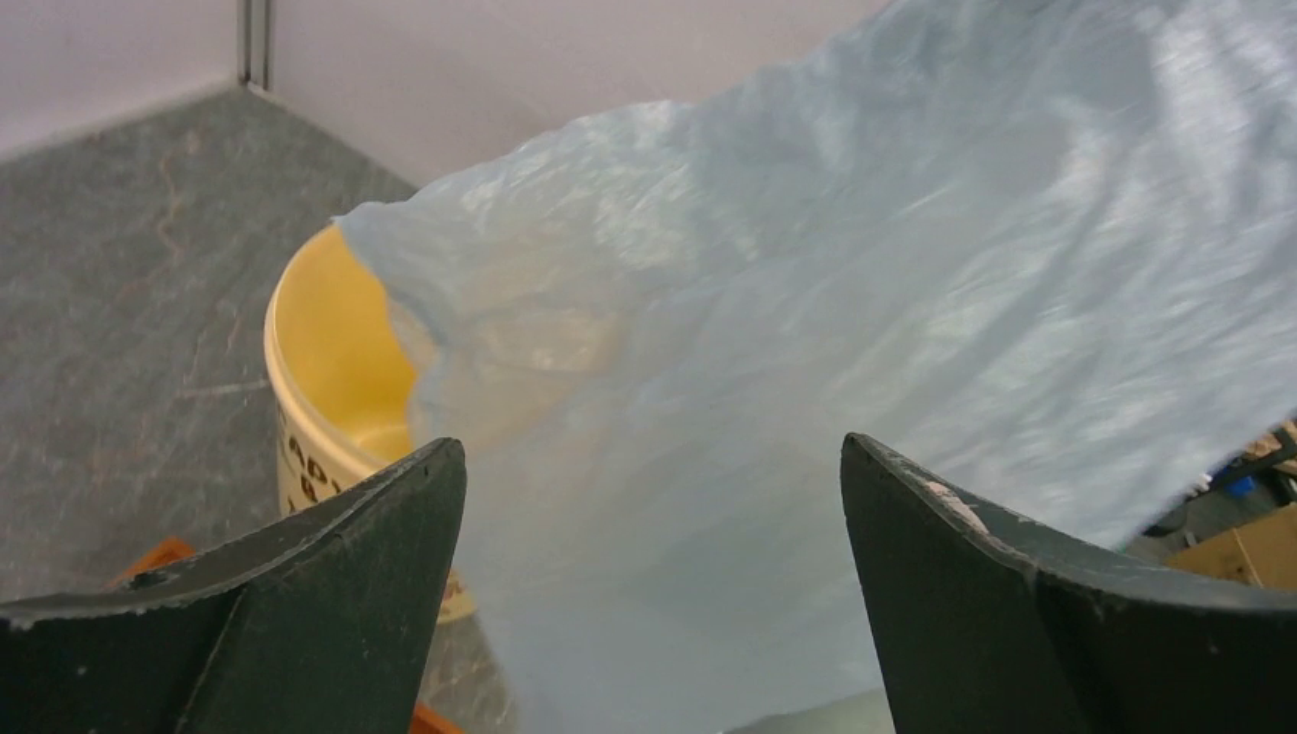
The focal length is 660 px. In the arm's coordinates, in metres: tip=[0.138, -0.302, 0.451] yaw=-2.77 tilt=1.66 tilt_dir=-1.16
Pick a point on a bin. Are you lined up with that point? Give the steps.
Bin: at (329, 352)
Spot straight below the gripper: below the image
Offset right in the image ≈ -0.131 m
Offset up in the image ≈ 0.256 m
Image right, in the arm's axes = (cos(yaw), sin(yaw)) = (cos(-2.77), sin(-2.77)) = (-0.932, -0.363)
Image up, in the arm's axes = (-sin(yaw), cos(yaw)) = (0.363, -0.932)
Move = offset right · image right + offset up · image up = -0.131 · (-0.932, -0.363) + 0.256 · (0.363, -0.932) = (0.215, -0.191) m
Target = tip + move = (0.138, -0.302) + (0.215, -0.191) = (0.353, -0.493) m
Length of the move = √(0.215² + (-0.191)²) = 0.288 m
Lined up (within 0.02 m)? 0.288 ≥ 0.02, so no
